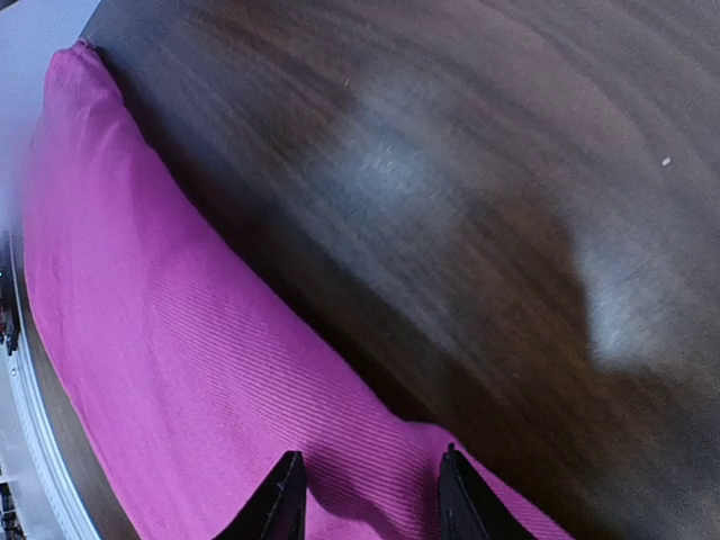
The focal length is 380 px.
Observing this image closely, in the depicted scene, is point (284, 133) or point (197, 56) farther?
point (197, 56)

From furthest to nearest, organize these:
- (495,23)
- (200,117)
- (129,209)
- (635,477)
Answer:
(200,117), (129,209), (495,23), (635,477)

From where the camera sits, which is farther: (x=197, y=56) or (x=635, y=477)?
(x=197, y=56)

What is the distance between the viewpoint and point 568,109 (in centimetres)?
10.8

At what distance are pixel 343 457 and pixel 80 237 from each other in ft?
0.634

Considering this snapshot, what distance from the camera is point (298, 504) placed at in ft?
0.268

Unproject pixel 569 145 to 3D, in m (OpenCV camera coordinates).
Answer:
(0.066, -0.040, 0.108)

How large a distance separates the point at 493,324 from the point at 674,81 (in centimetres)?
10.9

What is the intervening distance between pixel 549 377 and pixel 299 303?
0.094 meters

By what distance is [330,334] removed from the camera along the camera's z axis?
5.52 inches

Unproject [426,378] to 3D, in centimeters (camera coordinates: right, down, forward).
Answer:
(2.0, 3.7, 12.3)

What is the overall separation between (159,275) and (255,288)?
4.1cm

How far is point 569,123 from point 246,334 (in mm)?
125

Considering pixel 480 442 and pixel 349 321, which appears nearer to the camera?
pixel 480 442

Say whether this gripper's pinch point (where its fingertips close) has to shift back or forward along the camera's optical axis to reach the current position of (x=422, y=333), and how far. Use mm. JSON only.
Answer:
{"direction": "forward", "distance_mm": 33}

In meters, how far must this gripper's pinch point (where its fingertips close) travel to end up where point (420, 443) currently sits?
0.016

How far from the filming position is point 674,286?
0.090 meters

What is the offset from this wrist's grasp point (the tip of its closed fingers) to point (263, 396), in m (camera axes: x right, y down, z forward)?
(-0.031, -0.017, 0.013)

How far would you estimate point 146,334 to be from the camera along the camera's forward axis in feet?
0.457

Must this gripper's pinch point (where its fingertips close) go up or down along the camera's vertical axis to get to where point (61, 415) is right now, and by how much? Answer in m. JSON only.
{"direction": "down", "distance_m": 0.084}

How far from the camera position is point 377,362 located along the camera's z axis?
5.15 inches

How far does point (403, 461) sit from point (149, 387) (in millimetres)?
120

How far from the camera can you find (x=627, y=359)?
95 millimetres

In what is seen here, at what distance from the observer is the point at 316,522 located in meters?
0.098

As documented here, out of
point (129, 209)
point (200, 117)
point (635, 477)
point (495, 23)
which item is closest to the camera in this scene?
point (635, 477)

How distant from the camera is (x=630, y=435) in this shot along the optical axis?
9.1 cm

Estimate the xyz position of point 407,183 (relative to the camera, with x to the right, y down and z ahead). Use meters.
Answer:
(0.015, -0.029, 0.131)
